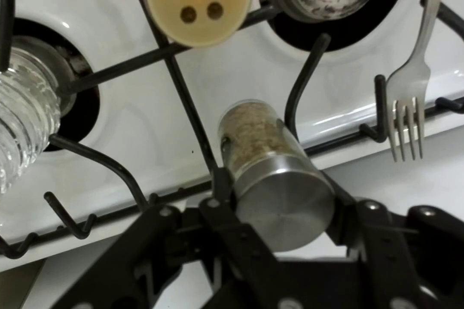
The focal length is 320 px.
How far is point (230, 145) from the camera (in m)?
0.18
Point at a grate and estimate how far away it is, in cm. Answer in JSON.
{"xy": [462, 105], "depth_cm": 21.0}
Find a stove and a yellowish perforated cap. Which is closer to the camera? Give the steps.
Stove: pixel (235, 71), depth ≈ 23.3 cm
Yellowish perforated cap: pixel (199, 22), depth ≈ 12.1 cm
Compare the depths: 12.1 < 23.3
Closer: yellowish perforated cap
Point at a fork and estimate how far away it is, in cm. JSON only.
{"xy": [408, 78], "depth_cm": 19.8}
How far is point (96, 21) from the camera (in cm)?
21.3
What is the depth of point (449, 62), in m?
0.23
